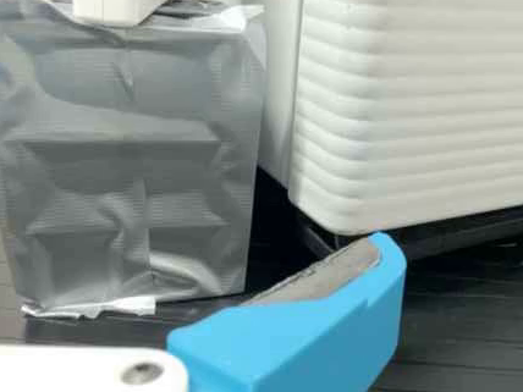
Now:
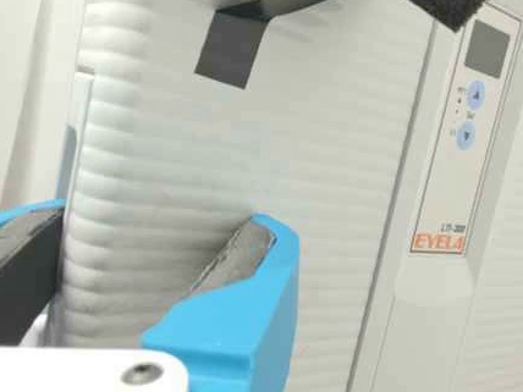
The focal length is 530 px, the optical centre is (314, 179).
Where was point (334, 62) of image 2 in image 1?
out of view
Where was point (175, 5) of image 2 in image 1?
out of view
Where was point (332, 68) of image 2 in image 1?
out of view
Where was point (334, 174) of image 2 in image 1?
out of view
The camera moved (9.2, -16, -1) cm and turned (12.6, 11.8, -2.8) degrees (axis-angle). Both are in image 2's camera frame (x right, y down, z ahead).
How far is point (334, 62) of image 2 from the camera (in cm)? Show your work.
In image 1: out of view, so can't triangulate
Depth ≈ 13.7 cm
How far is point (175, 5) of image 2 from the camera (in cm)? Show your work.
In image 1: out of view, so can't triangulate
Depth ≈ 11.2 cm
